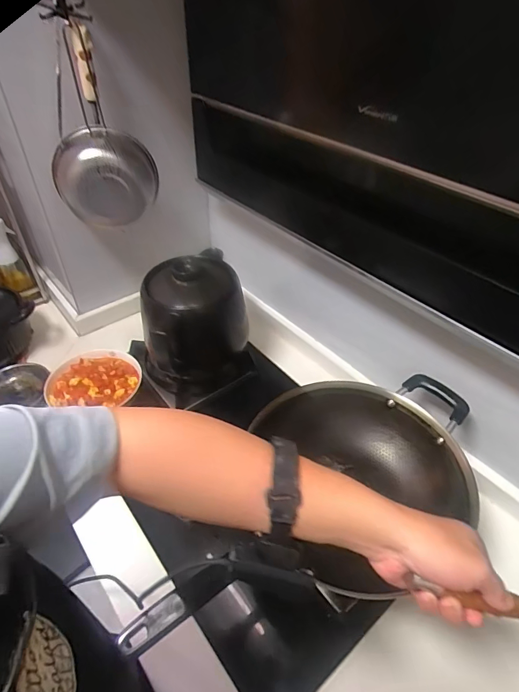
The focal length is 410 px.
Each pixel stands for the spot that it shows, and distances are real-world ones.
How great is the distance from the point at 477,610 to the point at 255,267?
817mm

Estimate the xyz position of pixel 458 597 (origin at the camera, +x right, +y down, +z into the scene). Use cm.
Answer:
(16.2, 20.5, 33.6)

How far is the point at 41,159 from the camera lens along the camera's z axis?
2.378 ft

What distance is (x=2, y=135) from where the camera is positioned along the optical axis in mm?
755

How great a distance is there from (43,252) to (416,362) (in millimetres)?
876

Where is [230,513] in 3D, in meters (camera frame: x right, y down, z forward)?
(-0.023, 0.134, 0.329)

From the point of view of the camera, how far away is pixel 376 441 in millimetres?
693

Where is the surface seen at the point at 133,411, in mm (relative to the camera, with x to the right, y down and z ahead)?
(-104, 54, 341)

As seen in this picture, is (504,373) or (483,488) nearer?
(504,373)

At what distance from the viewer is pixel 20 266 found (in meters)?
1.013

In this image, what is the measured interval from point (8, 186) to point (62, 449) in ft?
2.624

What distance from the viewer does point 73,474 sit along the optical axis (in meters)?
0.286

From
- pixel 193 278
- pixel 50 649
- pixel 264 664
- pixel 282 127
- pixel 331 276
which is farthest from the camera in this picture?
pixel 331 276

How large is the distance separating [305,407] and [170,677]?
41.8 centimetres

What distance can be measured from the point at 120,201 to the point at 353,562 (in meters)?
0.701

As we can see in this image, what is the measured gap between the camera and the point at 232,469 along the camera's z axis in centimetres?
32.5

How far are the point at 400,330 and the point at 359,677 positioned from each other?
529mm

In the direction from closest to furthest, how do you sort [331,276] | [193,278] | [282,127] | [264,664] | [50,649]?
[50,649] < [264,664] < [282,127] < [193,278] < [331,276]

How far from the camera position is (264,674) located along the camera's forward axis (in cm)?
53.9

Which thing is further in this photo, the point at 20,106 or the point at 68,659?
the point at 20,106

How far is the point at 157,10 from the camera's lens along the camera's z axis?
1.534 ft

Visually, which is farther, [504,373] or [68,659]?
[504,373]

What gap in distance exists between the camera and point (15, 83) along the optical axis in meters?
0.631
